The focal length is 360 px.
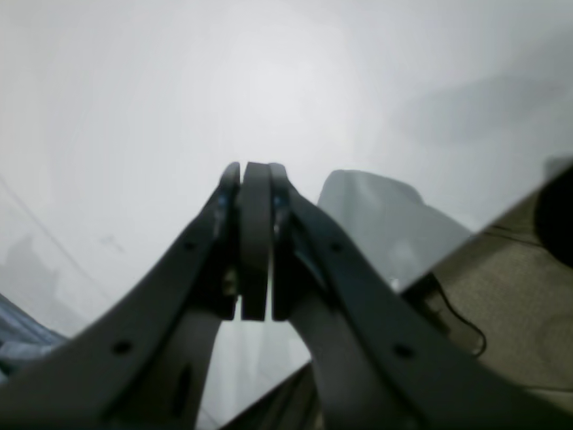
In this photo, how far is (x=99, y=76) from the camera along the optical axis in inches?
7.12

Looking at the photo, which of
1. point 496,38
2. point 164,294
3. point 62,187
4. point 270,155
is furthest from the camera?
point 62,187

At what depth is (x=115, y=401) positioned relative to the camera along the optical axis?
45mm

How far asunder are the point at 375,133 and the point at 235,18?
0.08 meters

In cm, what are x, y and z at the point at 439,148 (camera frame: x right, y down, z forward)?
(5.7, -2.5, 13.9)

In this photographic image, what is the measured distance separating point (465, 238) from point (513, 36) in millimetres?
71

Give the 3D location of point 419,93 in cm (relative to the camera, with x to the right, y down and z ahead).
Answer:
(4.9, -4.5, 13.7)

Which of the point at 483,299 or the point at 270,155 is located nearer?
the point at 270,155

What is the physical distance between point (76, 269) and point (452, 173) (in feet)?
0.70

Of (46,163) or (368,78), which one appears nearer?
(368,78)

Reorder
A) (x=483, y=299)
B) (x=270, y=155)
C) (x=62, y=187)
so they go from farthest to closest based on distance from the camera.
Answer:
(x=483, y=299) > (x=62, y=187) > (x=270, y=155)

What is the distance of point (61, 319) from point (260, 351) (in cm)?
14.4

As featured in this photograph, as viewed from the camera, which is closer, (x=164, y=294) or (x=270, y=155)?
(x=164, y=294)

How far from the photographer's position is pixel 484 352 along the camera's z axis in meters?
0.85

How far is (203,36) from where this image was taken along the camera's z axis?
0.16 meters

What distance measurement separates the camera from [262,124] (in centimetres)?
15.8

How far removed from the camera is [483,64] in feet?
0.42

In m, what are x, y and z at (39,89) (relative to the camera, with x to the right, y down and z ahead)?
(-0.141, -0.071, 0.196)

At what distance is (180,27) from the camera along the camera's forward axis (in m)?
0.16

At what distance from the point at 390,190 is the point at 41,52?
19.9cm

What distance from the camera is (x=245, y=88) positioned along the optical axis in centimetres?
15.8

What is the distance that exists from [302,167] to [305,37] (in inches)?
2.04

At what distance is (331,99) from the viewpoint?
0.484ft
